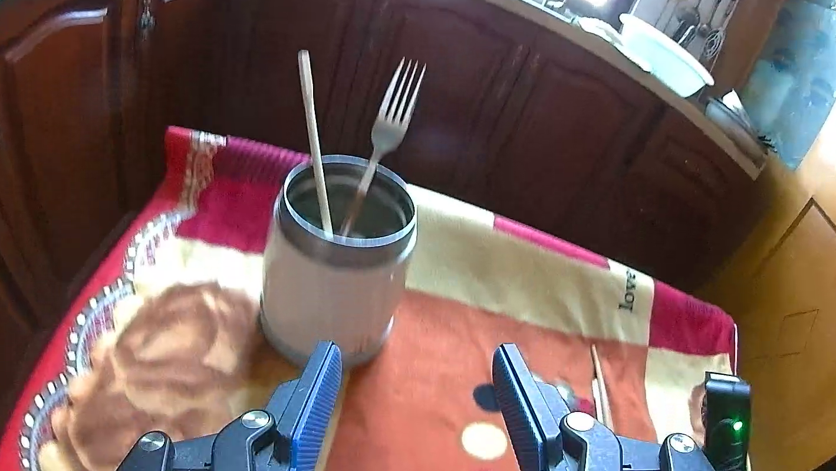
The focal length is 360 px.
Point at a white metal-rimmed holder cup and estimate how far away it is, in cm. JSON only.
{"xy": [336, 288], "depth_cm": 19.9}
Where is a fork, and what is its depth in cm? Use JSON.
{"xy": [398, 104], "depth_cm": 23.5}
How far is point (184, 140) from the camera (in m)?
0.317
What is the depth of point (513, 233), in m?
0.368
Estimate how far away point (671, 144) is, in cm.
82.6
